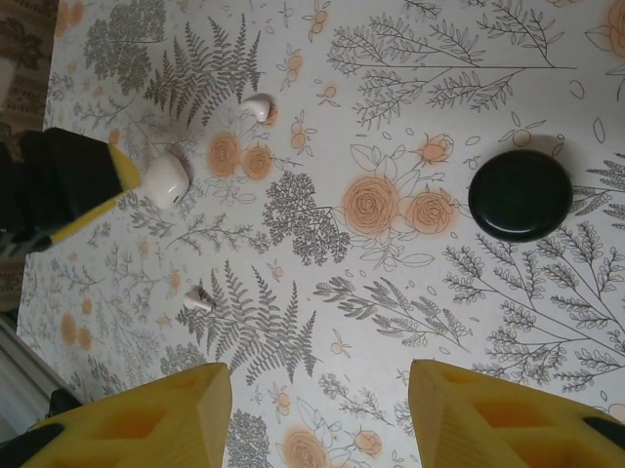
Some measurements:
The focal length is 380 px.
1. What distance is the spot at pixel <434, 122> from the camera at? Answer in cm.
23.7
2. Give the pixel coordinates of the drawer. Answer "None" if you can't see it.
None
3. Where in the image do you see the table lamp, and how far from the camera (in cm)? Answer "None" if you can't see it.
None
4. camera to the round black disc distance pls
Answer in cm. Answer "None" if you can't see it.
19.4
